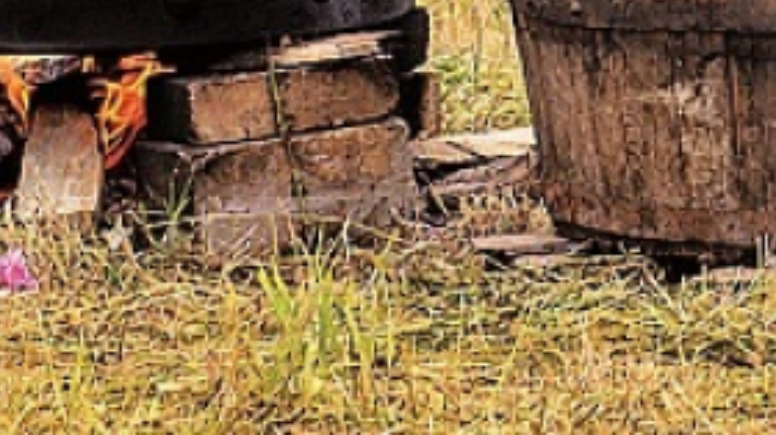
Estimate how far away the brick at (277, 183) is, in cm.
816.4
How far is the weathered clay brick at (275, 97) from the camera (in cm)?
821.1
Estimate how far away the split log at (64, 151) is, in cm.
815.6
